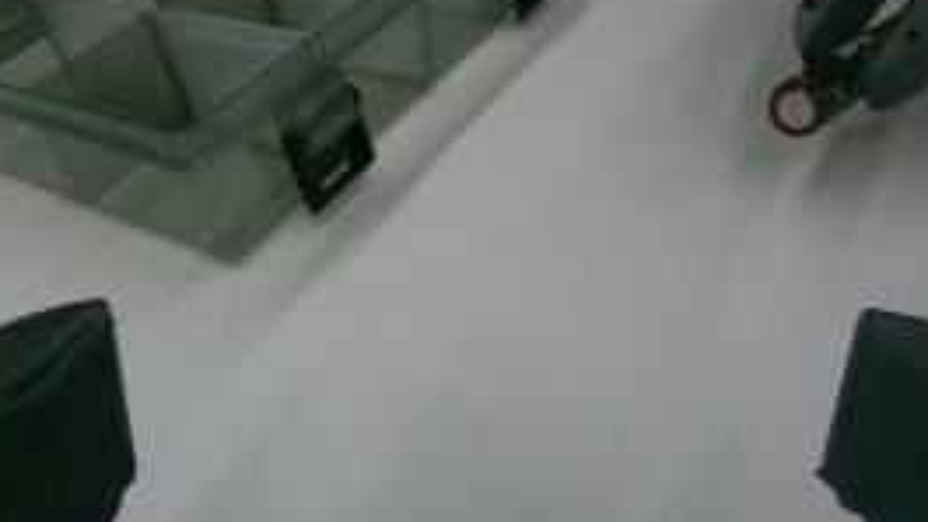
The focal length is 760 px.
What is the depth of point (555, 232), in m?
0.197
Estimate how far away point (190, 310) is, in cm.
19.8
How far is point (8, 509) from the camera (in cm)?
7.2
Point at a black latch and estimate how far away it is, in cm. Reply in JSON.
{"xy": [323, 124], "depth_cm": 19.7}
